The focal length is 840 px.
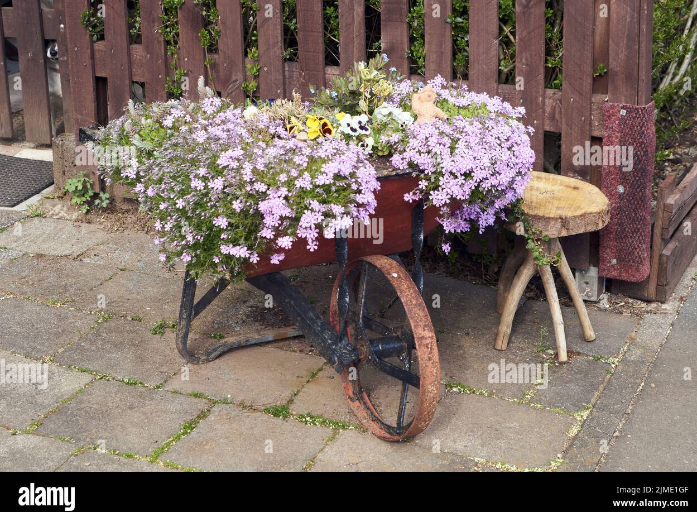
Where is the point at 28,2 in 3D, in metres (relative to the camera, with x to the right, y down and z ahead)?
(-2.26, -1.79, 5.96)

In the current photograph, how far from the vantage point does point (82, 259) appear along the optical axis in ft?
16.3

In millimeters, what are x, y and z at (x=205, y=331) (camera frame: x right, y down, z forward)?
(-716, 376, 4204)

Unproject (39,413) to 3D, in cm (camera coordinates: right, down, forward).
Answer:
(-129, 66, 352)

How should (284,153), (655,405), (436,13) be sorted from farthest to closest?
1. (436,13)
2. (655,405)
3. (284,153)

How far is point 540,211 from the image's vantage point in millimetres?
3780

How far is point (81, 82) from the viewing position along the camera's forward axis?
18.1 ft

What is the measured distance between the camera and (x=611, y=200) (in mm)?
4192

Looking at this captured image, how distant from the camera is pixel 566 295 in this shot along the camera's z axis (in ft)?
14.9

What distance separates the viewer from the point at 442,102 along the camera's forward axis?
11.4ft

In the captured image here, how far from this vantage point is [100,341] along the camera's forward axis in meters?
4.09

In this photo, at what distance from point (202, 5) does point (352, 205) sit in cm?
256

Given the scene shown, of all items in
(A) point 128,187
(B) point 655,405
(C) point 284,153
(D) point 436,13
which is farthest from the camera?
(A) point 128,187

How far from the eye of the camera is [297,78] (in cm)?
478

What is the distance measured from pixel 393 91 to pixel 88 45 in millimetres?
2738

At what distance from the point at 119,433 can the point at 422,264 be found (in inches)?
82.9

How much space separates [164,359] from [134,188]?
2.85 ft

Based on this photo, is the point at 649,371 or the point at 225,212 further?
the point at 649,371

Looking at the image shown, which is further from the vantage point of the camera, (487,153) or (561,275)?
(561,275)

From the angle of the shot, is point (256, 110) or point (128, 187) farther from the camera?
point (128, 187)

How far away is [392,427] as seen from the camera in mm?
3312

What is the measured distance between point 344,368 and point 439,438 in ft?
1.54
